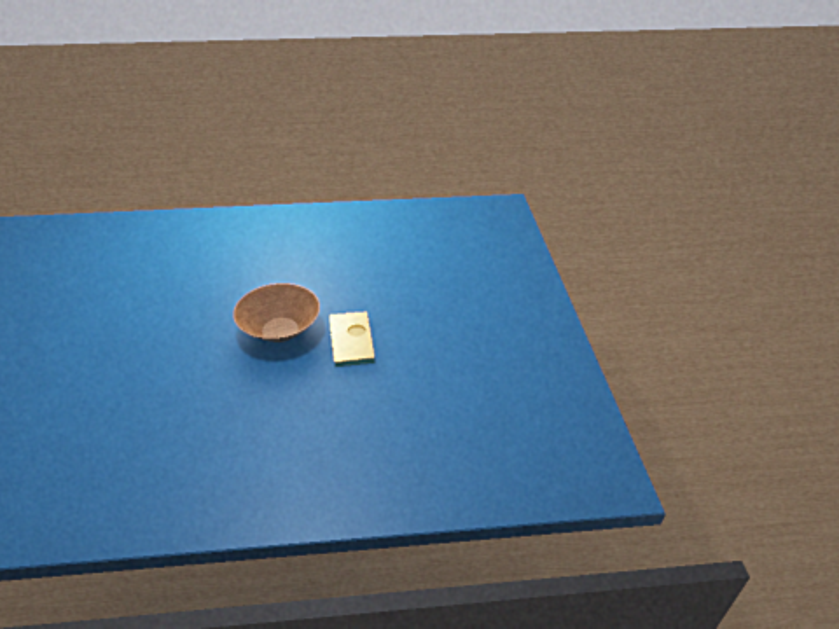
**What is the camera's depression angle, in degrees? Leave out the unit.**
40

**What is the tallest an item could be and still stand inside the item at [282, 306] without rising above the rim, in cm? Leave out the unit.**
4.6

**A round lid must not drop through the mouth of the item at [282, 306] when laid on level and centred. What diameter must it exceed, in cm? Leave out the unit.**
14.2

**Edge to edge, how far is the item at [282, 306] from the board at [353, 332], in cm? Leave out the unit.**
3.3

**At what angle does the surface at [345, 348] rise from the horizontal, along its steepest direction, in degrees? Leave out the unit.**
0

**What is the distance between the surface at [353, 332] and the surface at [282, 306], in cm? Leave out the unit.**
14.5

